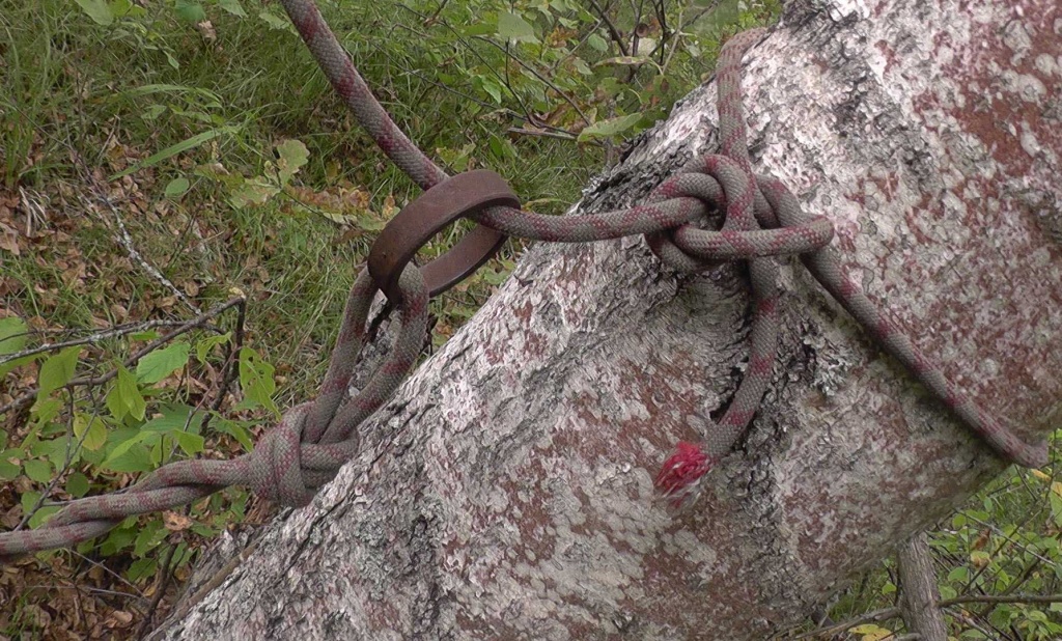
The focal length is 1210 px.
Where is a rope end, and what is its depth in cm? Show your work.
Pixel: (682, 472)
Edges: (667, 498), (699, 447)
Apparent size = √((699 − 667)² + (498 − 447)²) = 60 px
Physical size ≈ 2.2 cm
Distance = focal length × physical size / apparent size = 1210 × 2.2 / 60 = 44.4 cm
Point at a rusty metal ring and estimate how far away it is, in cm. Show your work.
Pixel: (431, 223)
Edges: (374, 281), (506, 184)
Apparent size = √((506 − 374)² + (281 − 184)²) = 164 px
Physical size ≈ 6.0 cm
Distance = focal length × physical size / apparent size = 1210 × 6.0 / 164 = 44.3 cm
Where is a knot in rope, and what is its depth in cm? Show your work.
Pixel: (281, 461)
Edges: (276, 501), (291, 408)
Apparent size = √((291 − 276)² + (501 − 408)²) = 94 px
Physical size ≈ 3.9 cm
Distance = focal length × physical size / apparent size = 1210 × 3.9 / 94 = 50.2 cm
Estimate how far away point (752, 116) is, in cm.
45.4
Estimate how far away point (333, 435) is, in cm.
51.4
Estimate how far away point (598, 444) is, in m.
0.468
